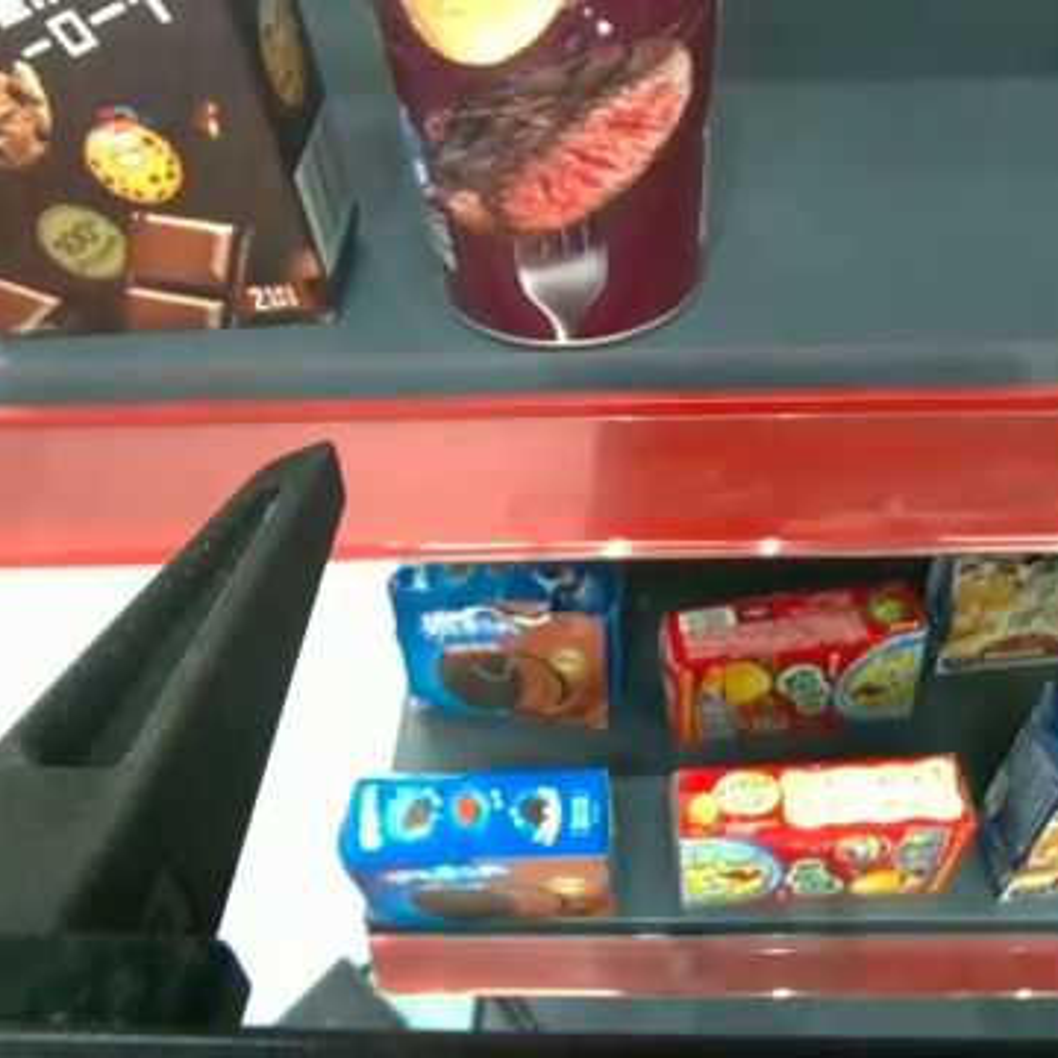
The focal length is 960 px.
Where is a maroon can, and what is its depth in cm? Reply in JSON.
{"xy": [551, 86], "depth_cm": 18.2}
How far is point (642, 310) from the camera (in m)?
0.221
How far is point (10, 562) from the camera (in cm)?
23.8
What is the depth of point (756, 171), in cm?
27.0
